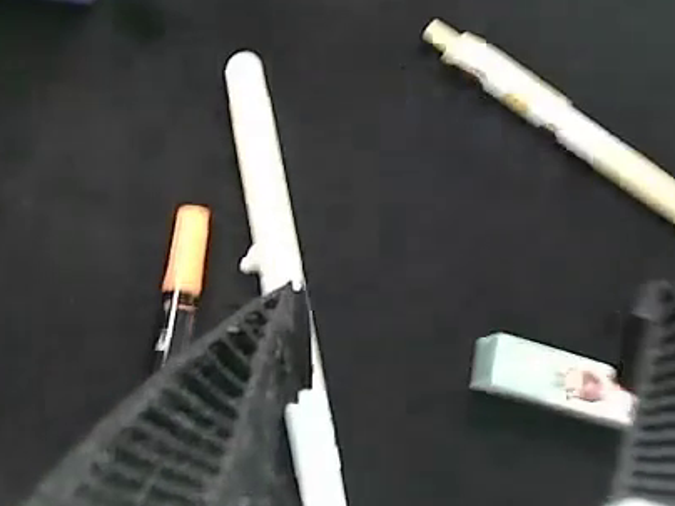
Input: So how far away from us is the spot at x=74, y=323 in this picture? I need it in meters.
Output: roughly 0.213 m
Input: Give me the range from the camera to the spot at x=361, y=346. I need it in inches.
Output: roughly 9.0 in
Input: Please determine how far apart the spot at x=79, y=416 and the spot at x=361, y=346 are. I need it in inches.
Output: roughly 3.1 in
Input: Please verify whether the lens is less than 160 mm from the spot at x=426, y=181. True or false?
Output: false
